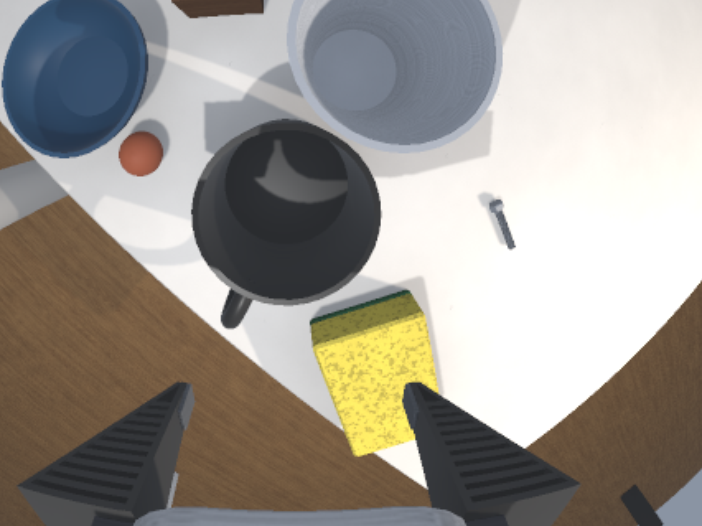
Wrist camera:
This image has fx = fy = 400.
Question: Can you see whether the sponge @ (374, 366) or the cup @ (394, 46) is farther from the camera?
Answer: the sponge

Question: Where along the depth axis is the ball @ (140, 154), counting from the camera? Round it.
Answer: roughly 20 centimeters

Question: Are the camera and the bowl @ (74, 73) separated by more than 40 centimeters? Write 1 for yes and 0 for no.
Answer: 0

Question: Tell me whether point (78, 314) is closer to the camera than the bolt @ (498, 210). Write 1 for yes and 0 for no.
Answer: 0

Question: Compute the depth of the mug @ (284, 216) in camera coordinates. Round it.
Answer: roughly 25 centimeters

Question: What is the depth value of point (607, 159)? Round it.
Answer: roughly 27 centimeters

